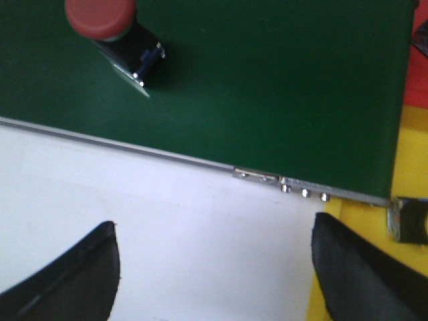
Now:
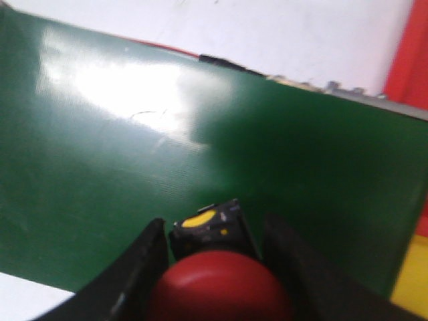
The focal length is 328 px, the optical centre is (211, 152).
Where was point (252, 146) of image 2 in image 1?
[276, 23]
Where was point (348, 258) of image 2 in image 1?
[358, 103]
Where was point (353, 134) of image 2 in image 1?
[351, 10]
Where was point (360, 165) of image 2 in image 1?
[359, 32]
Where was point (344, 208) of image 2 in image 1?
[351, 65]
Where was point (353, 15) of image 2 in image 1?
out of view
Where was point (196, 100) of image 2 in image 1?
out of view
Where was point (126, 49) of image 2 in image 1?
out of view
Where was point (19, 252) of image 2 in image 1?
[97, 113]
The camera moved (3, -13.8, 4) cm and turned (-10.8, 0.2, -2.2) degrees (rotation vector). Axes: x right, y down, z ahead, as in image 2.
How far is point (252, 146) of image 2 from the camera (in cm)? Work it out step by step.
Same point in image 1: (276, 23)
Lens distortion: small
Corrected for the turn = (276, 23) rotated by (10.8, -0.2, 2.2) degrees = (288, -52)
Disparity in y = -52 - 146 = -198 px
Pixels from centre = -52 - 152 = -204 px
Depth = (focal length * move down - pixels from centre * move ahead) / disparity = (328 * (-13.8) - (-204) * 4) / (-198) = (-4526.4 - (-816)) / (-198) = -3710.4 / (-198) = 18.7 cm
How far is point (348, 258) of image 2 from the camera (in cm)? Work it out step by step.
Same point in image 1: (358, 103)
Lens distortion: small
Corrected for the turn = (358, 103) rotated by (10.8, -0.2, 2.2) degrees = (366, 43)
Disparity in y = 43 - 258 = -215 px
Pixels from centre = 43 - 152 = -109 px
Depth = (focal length * move down - pixels from centre * move ahead) / disparity = (328 * (-13.8) - (-109) * 4) / (-215) = (-4526.4 - (-436)) / (-215) = -4090.4 / (-215) = 19.0 cm
